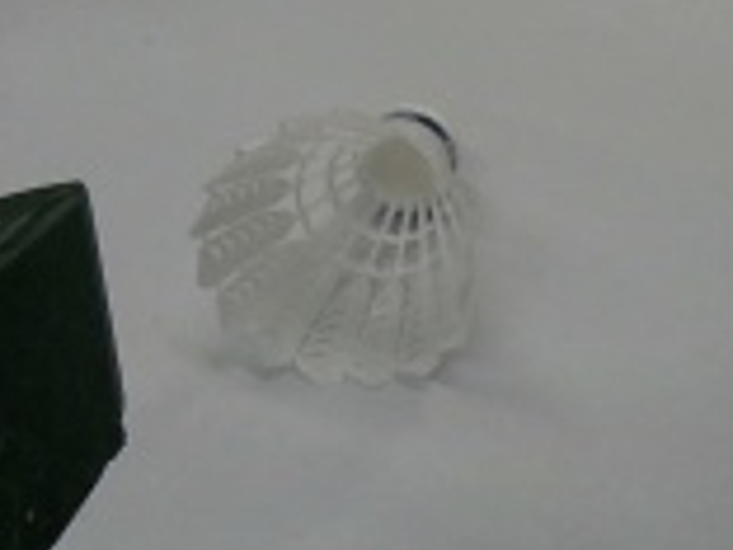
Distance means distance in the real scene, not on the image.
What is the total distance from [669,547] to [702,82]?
0.540 feet

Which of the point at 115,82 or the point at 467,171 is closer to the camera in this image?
the point at 467,171

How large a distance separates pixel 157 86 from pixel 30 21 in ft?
0.262

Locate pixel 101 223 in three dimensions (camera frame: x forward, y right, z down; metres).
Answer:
(0.298, -0.071, -0.015)

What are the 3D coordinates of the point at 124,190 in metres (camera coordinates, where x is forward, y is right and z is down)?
(0.308, -0.067, -0.025)

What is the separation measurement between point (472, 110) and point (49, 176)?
12.6 centimetres

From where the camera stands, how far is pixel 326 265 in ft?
0.852

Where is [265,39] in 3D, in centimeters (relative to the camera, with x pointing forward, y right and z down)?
(36.3, -3.3, -8.2)

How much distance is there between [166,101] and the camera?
0.342m

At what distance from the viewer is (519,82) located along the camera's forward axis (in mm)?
317

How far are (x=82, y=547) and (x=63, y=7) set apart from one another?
0.249 meters

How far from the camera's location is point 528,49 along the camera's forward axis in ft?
1.086

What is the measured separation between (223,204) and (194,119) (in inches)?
3.98

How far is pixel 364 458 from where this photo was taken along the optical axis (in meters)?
0.219

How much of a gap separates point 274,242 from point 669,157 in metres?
0.111

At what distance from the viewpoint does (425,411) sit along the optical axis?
22.5 centimetres

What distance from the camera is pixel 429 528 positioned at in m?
0.203

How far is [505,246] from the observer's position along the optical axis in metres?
0.260

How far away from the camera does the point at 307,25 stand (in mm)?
366
